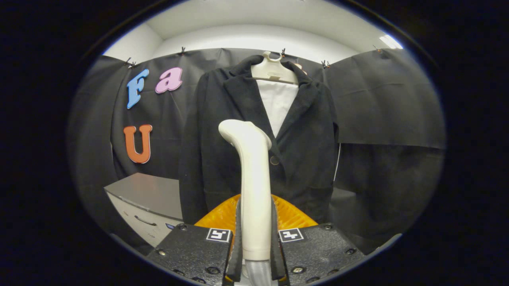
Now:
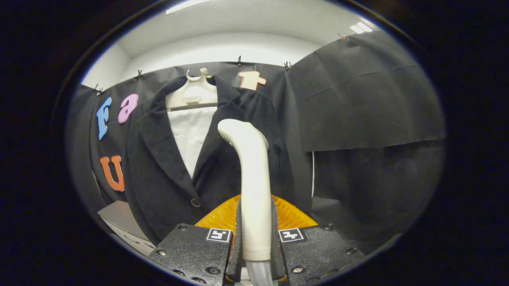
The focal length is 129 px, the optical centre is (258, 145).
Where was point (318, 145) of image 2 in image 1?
[348, 137]
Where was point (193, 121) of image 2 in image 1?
[278, 91]
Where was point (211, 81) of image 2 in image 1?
[285, 66]
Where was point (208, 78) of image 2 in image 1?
[281, 62]
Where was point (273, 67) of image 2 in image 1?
[312, 63]
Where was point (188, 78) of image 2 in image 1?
[266, 58]
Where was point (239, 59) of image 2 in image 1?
[283, 51]
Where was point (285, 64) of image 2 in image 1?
[323, 62]
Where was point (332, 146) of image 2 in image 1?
[359, 140]
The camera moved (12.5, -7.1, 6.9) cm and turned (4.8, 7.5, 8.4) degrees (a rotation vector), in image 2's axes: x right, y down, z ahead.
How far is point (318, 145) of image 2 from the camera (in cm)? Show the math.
In image 1: (348, 137)
Lens distortion: too large to triangulate
Depth by eye ≈ 68.9 cm
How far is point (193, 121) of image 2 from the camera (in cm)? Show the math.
In image 1: (278, 91)
Lens distortion: too large to triangulate
Depth by eye ≈ 23.0 cm
